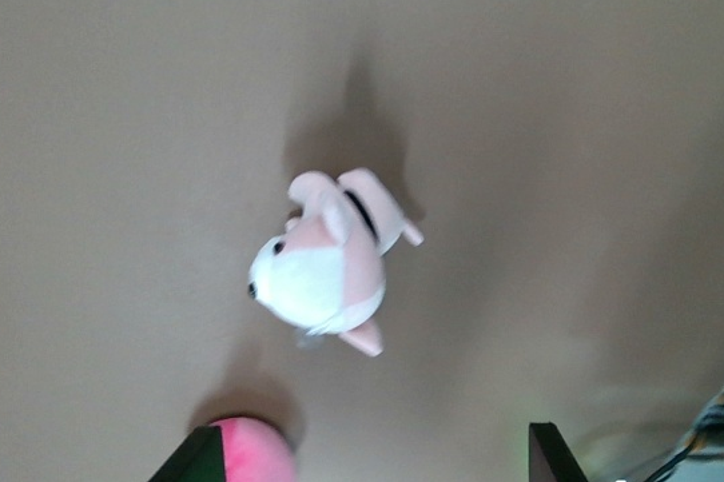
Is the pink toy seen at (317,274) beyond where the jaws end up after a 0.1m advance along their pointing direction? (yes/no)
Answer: Yes
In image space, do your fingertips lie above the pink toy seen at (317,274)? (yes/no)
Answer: No
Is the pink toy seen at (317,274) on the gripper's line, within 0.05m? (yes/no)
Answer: No
